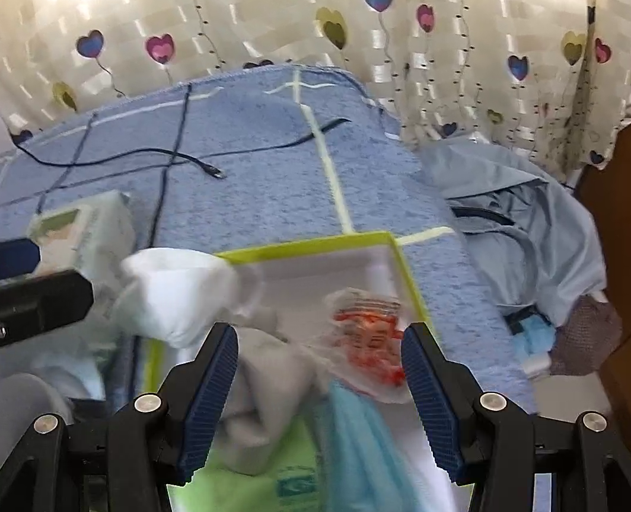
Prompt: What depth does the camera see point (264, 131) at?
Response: Looks like 38.4 centimetres.

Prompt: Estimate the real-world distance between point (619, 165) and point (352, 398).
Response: Roughly 85.3 centimetres.

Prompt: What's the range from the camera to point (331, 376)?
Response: Approximately 17.4 centimetres.

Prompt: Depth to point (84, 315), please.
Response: I'd say 10.7 centimetres.

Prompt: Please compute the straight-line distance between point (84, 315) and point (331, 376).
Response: About 11.7 centimetres apart.

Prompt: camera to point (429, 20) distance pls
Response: It's 48.1 centimetres away.

